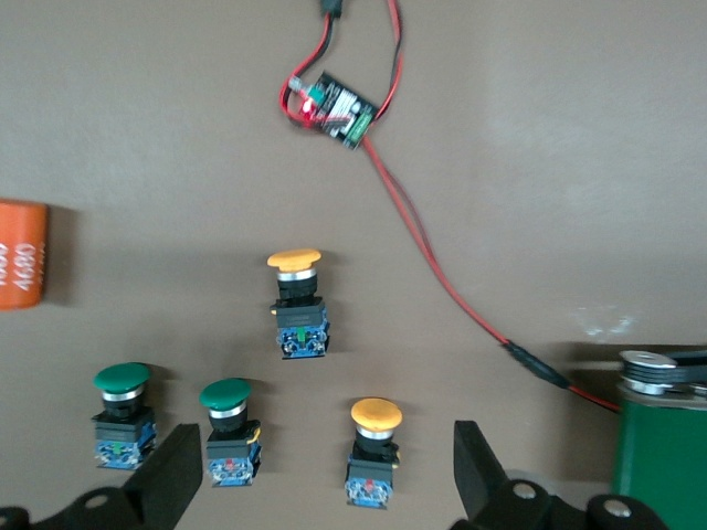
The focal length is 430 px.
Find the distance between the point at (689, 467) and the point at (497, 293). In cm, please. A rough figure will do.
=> 16 centimetres.
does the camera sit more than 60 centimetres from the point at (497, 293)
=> No.
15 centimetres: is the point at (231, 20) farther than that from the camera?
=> Yes.
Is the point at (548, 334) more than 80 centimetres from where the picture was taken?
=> No.
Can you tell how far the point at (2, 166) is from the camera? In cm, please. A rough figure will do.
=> 34 centimetres.
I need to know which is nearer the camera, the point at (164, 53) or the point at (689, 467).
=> The point at (689, 467).
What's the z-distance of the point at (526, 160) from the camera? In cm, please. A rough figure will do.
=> 32 centimetres.
